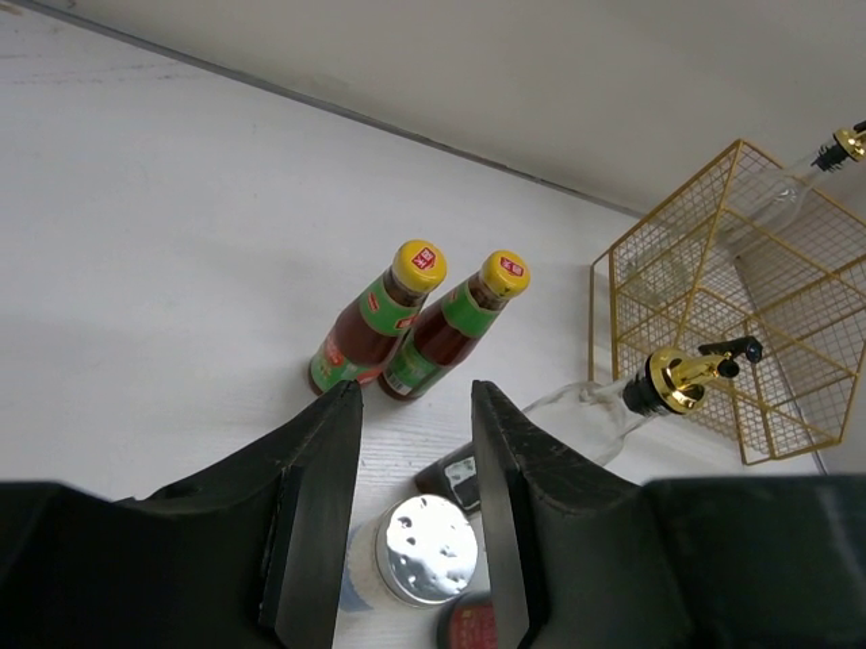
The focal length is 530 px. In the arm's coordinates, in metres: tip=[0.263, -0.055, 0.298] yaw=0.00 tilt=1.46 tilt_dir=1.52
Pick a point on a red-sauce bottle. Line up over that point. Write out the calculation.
Red-sauce bottle: at (366, 337)
Going straight down, the gripper lands at: (248, 553)
Error right in the image ≈ 0.040 m
Error up in the image ≈ 0.128 m
Image right, in the arm's axes = (cos(yaw), sin(yaw)) = (cos(0.00), sin(0.00)) = (1.000, 0.000)
Image up, in the arm's axes = (-sin(yaw), cos(yaw)) = (0.000, 1.000)
Move = error right * image right + error up * image up = 0.040 * (1.000, 0.000) + 0.128 * (0.000, 1.000) = (0.040, 0.128) m
Goal = tip + move = (0.263, -0.055) + (0.040, 0.128) = (0.303, 0.073) m
Distance to move = sqrt(0.040^2 + 0.128^2) = 0.134 m
Already lined up (within 0.02 m)? 0.134 >= 0.02, so no
